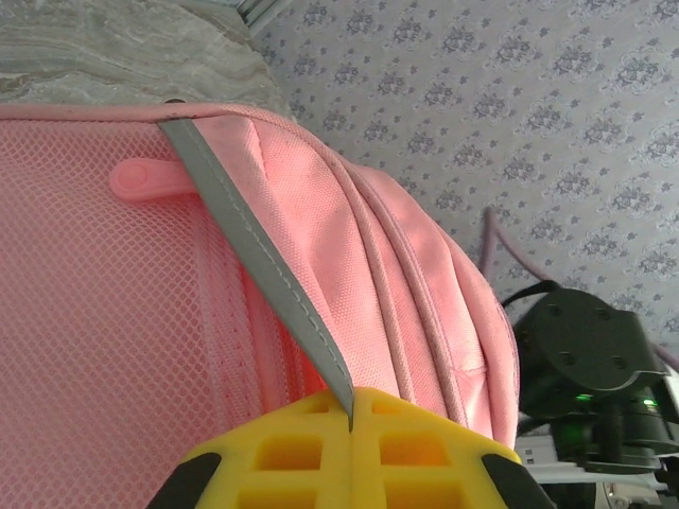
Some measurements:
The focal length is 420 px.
How far does the surface at <107, 23> sit from the surface at <519, 170>? Measure in cm. Digits only. 63.4
How far are the surface at <585, 431> and the surface at <201, 334> from each other? Measure in cm. Digits only. 22.4
What's the camera depth reading for the surface at <315, 433>? Measure in cm. Digits only. 7.1
The surface at <585, 431> closer than the surface at <580, 286>? (Y/N) Y.
does the surface at <201, 334> sit closer to the lens than the surface at <107, 23> does
(Y/N) Y.
